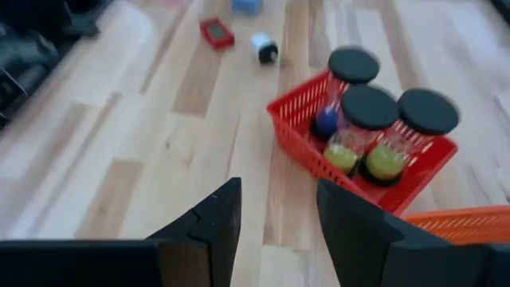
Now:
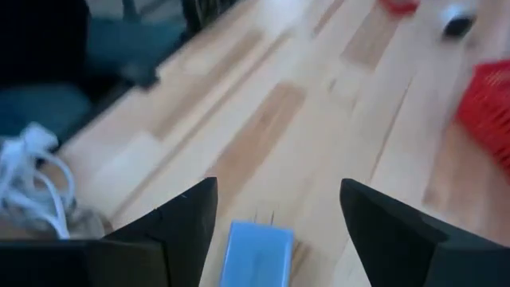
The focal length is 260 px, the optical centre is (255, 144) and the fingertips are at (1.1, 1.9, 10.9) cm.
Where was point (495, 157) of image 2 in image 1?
[311, 173]
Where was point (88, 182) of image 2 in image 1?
out of view
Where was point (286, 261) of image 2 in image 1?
out of view
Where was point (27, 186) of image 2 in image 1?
out of view
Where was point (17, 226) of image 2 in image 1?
out of view
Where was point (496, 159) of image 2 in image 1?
[313, 174]
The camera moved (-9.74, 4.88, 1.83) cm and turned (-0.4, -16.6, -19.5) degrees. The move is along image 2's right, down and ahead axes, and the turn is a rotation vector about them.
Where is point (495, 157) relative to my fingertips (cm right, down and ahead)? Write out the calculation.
In image 1: (311, 173)
Lens distortion: small
Corrected for the turn = (311, 173) rotated by (0.4, 16.6, 19.5) degrees = (381, 207)
Shift in x = 381 - 495 = -114 px
Pixels from centre = 381 - 255 = 126 px
Depth = (focal length * move right - pixels from centre * move ahead) / shift = (260 * (-9.74) - 126 * 1.83) / (-114) = (-2532.4 - 230.58) / (-114) = -2762.98 / (-114) = 24.2 cm
Right of the camera ≈ 22.7 cm
Down from the camera ≈ 1.2 cm
Offset = (right, down, depth) - fingertips = (22.7, 1.2, 24.2) - (1.1, 1.9, 10.9) = (21.6, -0.7, 13.3) cm
Between the fingers? no
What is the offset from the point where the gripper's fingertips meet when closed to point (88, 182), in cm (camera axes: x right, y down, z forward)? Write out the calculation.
In image 1: out of view, so can't triangulate
Depth by eye ≈ 23.6 cm
Right of the camera ≈ -15.3 cm
Down from the camera ≈ 3.6 cm
Offset = (right, down, depth) - fingertips = (-15.3, 3.6, 23.6) - (1.1, 1.9, 10.9) = (-16.4, 1.7, 12.7) cm
Between the fingers? no
